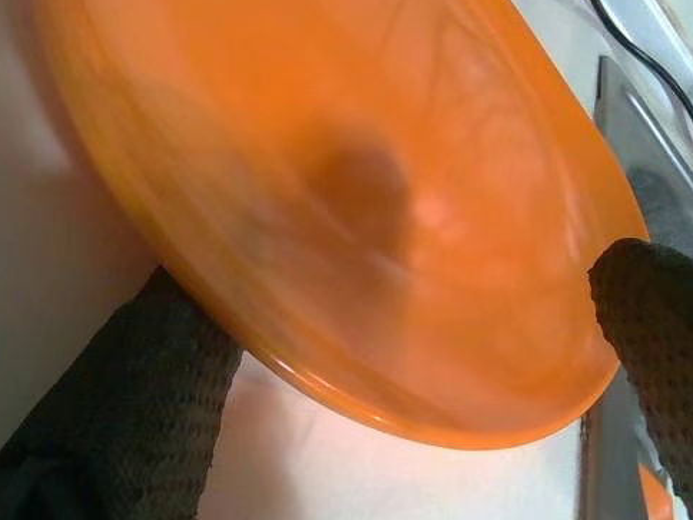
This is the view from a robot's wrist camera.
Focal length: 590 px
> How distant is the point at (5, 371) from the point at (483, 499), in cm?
11.1
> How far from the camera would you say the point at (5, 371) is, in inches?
3.3
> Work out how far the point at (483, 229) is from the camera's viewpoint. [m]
0.178
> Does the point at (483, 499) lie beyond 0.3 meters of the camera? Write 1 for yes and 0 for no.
0
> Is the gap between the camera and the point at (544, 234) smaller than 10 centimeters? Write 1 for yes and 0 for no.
0
